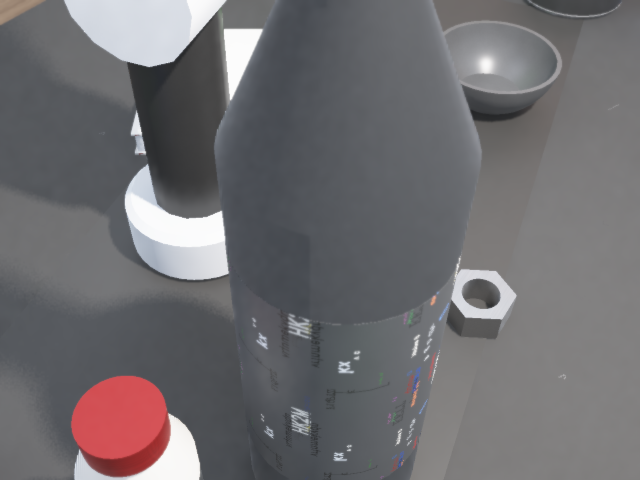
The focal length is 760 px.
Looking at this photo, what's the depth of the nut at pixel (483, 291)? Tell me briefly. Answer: Around 40.9 cm.
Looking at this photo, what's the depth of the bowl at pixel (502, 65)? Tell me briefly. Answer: Around 54.9 cm.
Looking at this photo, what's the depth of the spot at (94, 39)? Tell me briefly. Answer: Around 32.3 cm.
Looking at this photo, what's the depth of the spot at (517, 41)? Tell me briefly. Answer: Around 54.2 cm.
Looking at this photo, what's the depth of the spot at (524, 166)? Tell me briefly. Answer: Around 48.9 cm.
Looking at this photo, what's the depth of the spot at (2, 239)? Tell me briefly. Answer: Around 44.2 cm.
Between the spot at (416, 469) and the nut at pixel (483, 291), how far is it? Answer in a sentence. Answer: They're about 10.8 cm apart.
